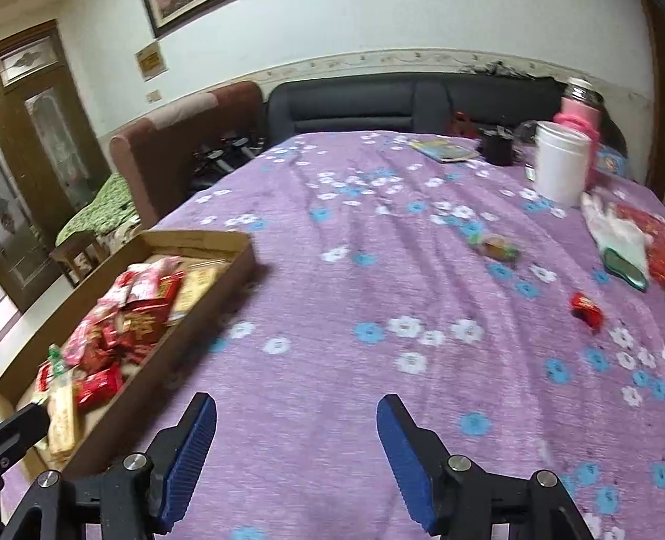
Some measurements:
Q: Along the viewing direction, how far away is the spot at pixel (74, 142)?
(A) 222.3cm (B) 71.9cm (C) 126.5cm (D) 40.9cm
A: (A)
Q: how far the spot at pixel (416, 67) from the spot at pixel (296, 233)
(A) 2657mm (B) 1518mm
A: (B)
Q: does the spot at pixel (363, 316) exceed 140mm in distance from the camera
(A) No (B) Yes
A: (B)
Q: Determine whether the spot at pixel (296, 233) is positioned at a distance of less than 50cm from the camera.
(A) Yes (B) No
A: (A)
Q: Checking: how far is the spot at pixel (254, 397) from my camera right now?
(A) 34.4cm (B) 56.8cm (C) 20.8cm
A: (C)
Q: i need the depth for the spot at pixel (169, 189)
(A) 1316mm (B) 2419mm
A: (A)
